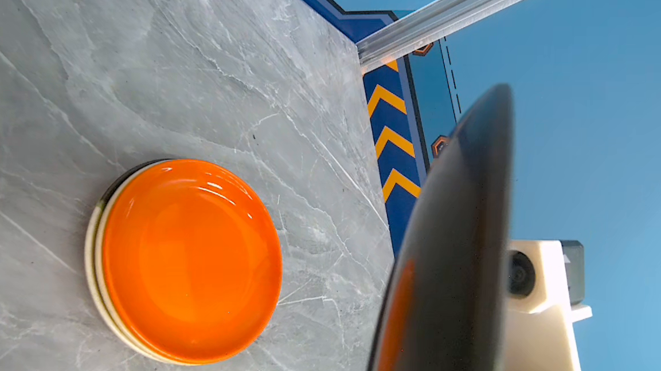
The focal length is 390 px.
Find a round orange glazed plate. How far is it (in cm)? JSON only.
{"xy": [192, 261], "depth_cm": 32.1}
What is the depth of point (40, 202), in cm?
24.6
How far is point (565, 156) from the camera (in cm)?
61.8
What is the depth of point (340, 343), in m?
0.489
